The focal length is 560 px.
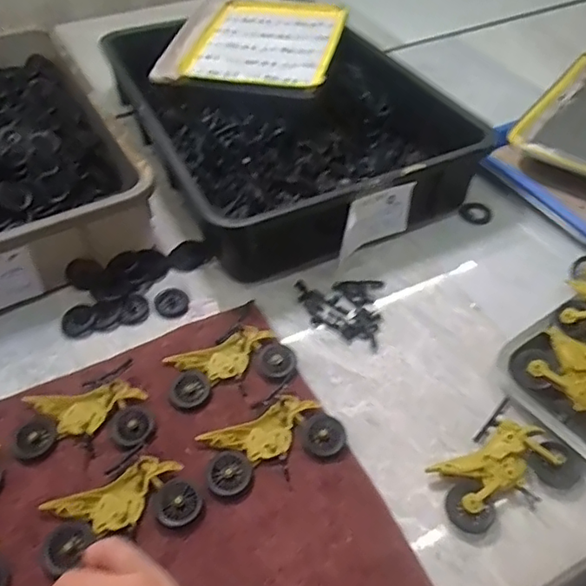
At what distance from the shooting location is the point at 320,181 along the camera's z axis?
2.465ft

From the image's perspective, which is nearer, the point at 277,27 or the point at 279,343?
the point at 279,343

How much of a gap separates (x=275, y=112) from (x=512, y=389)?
478 mm

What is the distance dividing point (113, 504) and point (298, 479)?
14.8 centimetres

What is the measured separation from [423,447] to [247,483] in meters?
0.156

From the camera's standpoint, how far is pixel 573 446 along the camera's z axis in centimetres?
48.0

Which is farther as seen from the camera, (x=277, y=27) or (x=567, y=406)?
(x=277, y=27)

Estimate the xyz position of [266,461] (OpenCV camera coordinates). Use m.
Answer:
(-0.022, 0.141, 0.472)

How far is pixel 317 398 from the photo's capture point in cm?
51.3

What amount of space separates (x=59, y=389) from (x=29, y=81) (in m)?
0.571

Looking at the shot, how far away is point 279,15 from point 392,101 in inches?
10.33

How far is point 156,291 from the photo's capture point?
621 millimetres

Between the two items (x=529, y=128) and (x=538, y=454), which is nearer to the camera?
(x=538, y=454)

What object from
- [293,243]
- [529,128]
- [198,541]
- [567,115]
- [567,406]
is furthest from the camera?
[567,115]

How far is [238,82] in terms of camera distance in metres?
0.764

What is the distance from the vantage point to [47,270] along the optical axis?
60.1 cm

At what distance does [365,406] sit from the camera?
519 millimetres

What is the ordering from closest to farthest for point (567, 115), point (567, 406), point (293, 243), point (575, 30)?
point (567, 406)
point (293, 243)
point (567, 115)
point (575, 30)

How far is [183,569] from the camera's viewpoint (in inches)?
16.72

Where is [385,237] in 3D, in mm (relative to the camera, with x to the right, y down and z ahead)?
(111, -66, 664)

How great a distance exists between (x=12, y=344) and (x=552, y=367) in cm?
53.3

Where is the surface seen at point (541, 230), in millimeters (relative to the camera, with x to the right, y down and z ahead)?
(310, -78, 693)

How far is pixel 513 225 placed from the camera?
69.8 centimetres
